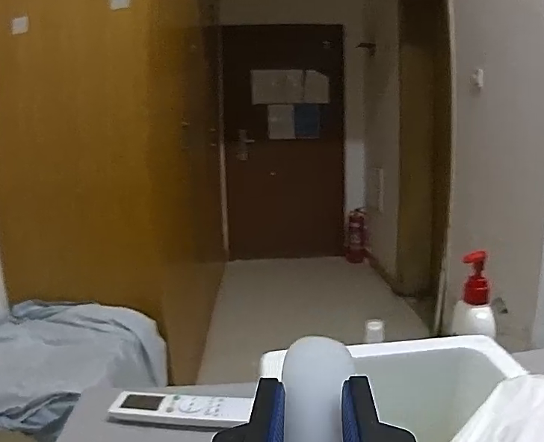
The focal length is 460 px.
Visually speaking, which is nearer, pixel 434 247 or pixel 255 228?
pixel 434 247

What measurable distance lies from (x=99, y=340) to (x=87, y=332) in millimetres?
76

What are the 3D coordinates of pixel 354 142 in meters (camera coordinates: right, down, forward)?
(0.706, -0.692, 3.919)

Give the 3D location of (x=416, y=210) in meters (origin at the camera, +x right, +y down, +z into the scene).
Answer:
(0.930, -0.075, 2.876)

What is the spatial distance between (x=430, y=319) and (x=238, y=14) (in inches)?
115.17

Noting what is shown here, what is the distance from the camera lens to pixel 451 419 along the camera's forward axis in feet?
1.011

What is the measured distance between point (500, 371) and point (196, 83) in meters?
2.367

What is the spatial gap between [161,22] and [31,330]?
3.592ft

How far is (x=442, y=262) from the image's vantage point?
225.8 cm

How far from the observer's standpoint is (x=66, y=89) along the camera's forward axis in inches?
52.06

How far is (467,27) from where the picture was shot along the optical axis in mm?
1825

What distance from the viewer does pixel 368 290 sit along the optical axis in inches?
124.35

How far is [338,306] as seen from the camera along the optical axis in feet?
9.478

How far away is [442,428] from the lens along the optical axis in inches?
12.21

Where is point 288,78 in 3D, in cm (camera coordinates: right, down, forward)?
(12.8, -122.2, 381.6)

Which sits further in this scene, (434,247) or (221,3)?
(221,3)

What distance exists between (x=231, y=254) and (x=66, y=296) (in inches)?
103.96

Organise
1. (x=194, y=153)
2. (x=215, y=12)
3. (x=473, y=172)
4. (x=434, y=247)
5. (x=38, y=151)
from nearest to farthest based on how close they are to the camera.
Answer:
(x=38, y=151), (x=473, y=172), (x=194, y=153), (x=434, y=247), (x=215, y=12)

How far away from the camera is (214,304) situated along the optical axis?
9.431 ft

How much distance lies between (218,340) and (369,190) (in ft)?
6.335

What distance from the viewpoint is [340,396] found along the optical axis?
11.9cm

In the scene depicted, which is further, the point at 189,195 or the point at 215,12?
the point at 215,12

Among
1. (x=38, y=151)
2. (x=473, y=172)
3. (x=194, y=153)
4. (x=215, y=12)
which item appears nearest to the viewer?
(x=38, y=151)
